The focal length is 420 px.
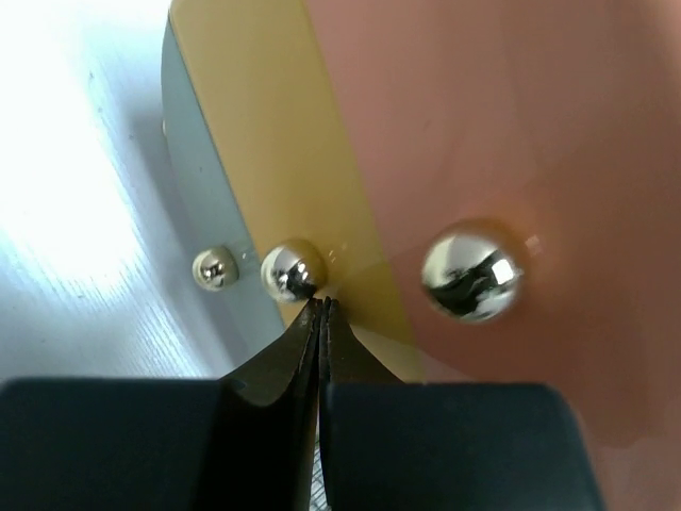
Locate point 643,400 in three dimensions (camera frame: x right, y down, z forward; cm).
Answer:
(6.1, 2.8, 8.3)

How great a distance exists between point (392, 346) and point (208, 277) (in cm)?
10.6

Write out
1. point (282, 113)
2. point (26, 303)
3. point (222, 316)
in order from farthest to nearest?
point (222, 316)
point (26, 303)
point (282, 113)

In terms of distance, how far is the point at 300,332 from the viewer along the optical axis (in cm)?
10.8

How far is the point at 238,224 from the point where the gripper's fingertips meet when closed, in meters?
0.06

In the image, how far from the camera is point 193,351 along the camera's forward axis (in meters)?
0.26

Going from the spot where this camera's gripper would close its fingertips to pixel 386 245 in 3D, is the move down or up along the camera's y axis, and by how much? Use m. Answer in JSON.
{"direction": "up", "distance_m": 0.021}

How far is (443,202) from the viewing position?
0.326 ft

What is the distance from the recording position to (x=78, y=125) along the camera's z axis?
0.737 feet

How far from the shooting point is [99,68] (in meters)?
0.23

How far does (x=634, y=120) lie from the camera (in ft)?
0.23

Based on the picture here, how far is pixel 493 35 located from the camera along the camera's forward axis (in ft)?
0.26

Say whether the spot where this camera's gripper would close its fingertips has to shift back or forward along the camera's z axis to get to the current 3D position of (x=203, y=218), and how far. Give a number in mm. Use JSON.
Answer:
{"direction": "forward", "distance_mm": 59}

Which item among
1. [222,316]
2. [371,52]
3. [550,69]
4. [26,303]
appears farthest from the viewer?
[222,316]

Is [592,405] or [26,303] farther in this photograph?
[26,303]

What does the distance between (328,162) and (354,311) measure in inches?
1.93

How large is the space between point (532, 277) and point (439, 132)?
3.8 cm

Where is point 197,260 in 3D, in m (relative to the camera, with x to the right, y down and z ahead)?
(-0.070, -0.001, 0.203)

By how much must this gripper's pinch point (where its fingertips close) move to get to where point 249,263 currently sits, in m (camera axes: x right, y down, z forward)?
(-0.035, -0.016, 0.040)

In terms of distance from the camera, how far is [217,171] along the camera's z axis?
17.7cm

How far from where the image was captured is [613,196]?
75 millimetres

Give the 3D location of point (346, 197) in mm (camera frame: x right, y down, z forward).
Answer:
(2, -19, 122)

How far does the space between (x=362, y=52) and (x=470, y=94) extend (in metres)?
0.03

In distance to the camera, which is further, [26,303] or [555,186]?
[26,303]

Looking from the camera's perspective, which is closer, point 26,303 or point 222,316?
point 26,303

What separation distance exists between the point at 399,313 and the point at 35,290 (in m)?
0.20

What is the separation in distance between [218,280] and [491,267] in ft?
0.48
